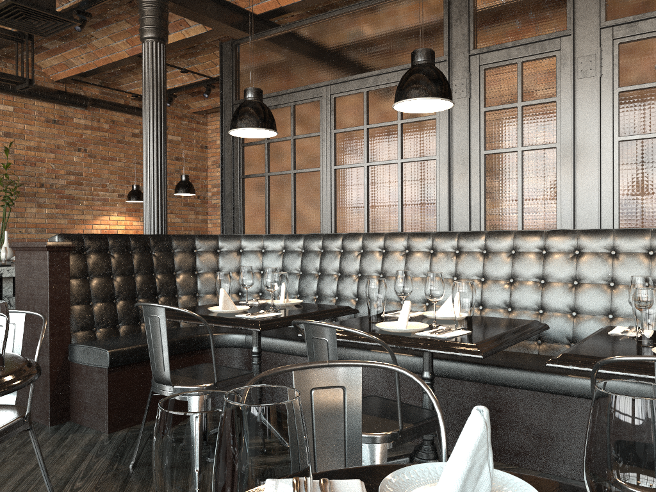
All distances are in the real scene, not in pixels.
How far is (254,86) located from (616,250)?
3.50m

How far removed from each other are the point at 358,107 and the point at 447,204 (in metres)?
1.15

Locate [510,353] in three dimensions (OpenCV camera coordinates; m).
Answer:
(1.02, 0.61, 3.19)

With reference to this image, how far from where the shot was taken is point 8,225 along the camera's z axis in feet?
24.1

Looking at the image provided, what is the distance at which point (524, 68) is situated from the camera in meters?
3.83

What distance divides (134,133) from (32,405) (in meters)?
6.45

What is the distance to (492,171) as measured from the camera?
3.97m

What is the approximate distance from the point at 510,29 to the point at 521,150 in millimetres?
835

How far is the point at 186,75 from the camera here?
8266 mm

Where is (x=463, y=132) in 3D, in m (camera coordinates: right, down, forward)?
(0.97, -0.82, 4.09)

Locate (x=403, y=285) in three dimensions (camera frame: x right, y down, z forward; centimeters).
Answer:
(36, 19, 273)

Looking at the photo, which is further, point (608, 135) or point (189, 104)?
point (189, 104)

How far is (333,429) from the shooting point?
1.35 meters

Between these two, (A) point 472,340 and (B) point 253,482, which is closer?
(B) point 253,482

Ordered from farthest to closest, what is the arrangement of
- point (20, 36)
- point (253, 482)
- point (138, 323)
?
point (20, 36) → point (138, 323) → point (253, 482)

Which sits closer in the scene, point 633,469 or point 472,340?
point 633,469

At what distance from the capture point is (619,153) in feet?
11.5

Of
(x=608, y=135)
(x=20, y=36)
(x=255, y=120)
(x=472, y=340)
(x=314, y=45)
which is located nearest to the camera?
(x=472, y=340)

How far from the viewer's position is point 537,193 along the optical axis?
3795 mm

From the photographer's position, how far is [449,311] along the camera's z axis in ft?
9.37

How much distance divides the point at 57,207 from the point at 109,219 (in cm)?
85

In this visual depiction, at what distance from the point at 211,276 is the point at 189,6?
2.58m

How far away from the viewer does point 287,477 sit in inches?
19.4
